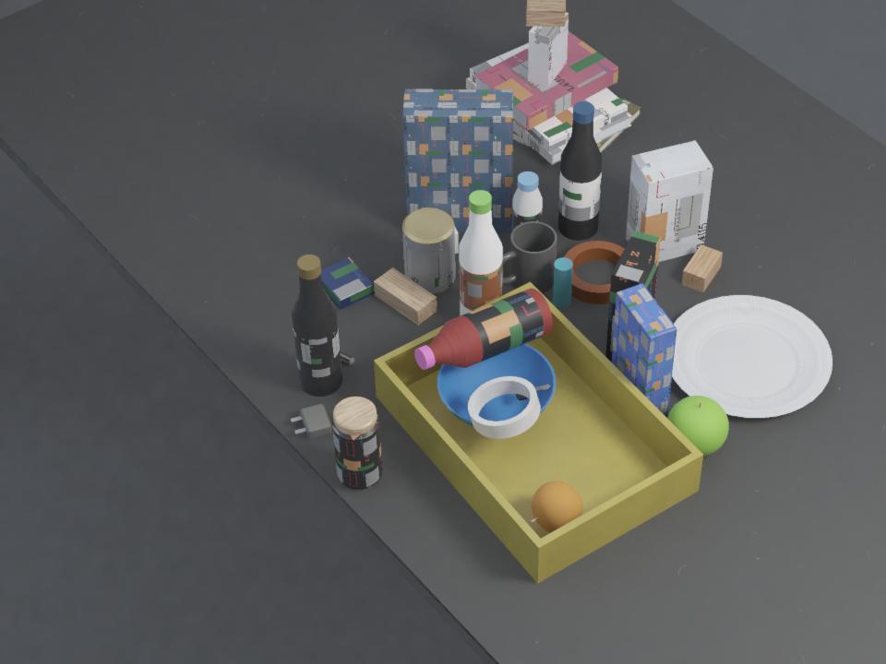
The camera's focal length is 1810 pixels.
What's the camera's distance to the can at (429,249)? Answer in metres. 2.56 m
Give me the range from the camera to the spot at (656,77). Answer in metres. 2.96 m
Need to know the nearer one: the box at (459,151) or the spot at (274,447). the box at (459,151)
I need the actual distance from the spot at (656,77) to the box at (459,151), not the on-screen one. Answer in metres. 0.51 m
I'd like the distance from the camera to the bottle at (488,331). Answer in metres. 2.41 m
Can you tell me which is farther away, the spot at (759,219) or the spot at (162,324)? the spot at (162,324)
Estimate the distance that separates the can at (429,249) and the bottle at (488,331). Answer in metres. 0.20 m
